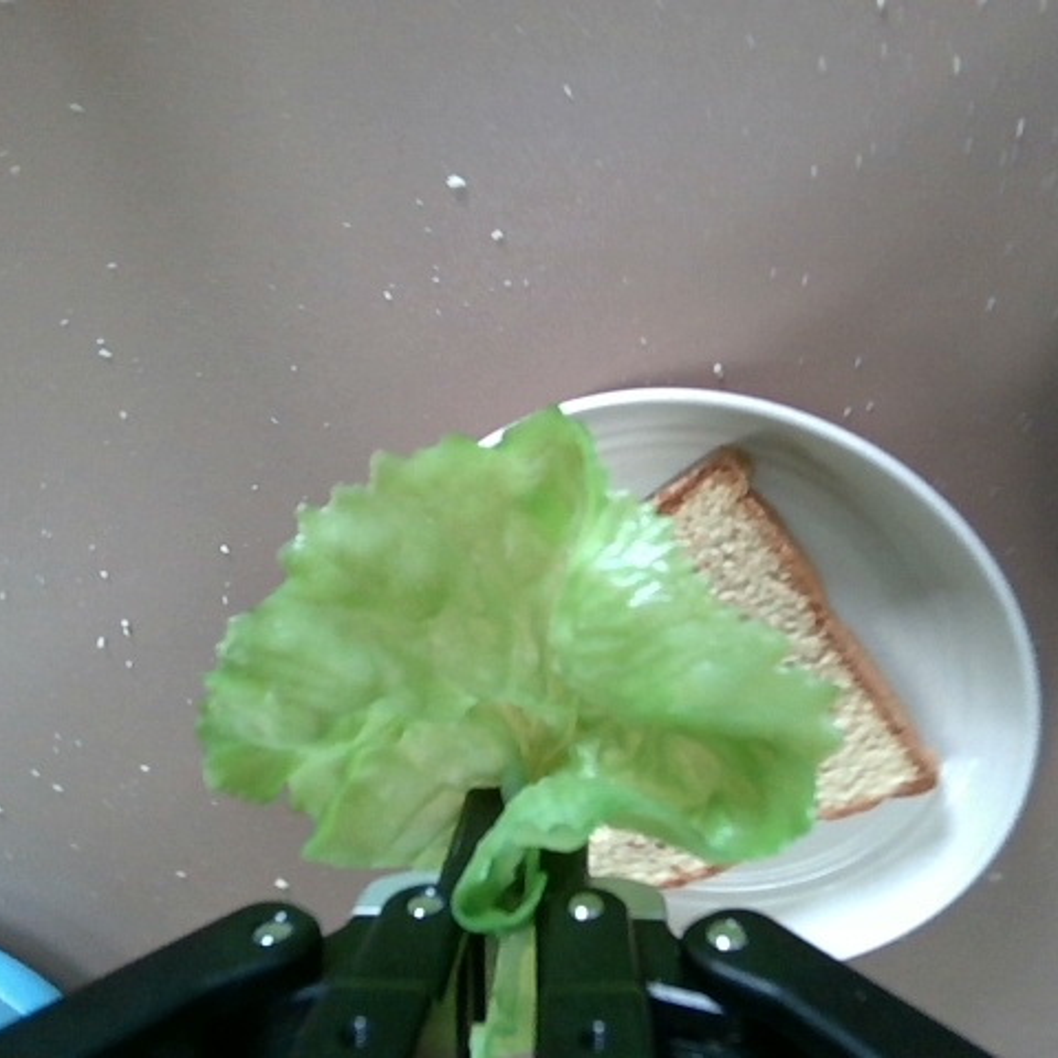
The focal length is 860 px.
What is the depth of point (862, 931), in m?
0.263
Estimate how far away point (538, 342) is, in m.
0.246
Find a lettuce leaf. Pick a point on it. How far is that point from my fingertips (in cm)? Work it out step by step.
Where the fingertips would meet: at (531, 843), depth ≈ 16.4 cm
Lettuce leaf: at (486, 618), depth ≈ 15.0 cm
Ahead = object depth - fingertip depth = 15.0 - 16.4 = -1.4 cm
Right of the fingertips ≈ -0.7 cm
Down from the fingertips ≈ -4.5 cm
Total distance = √(ahead² + right² + down²) = √((-1.4)² + (-0.7)² + (-4.5)²) = 4.8 cm
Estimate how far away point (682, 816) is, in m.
0.152
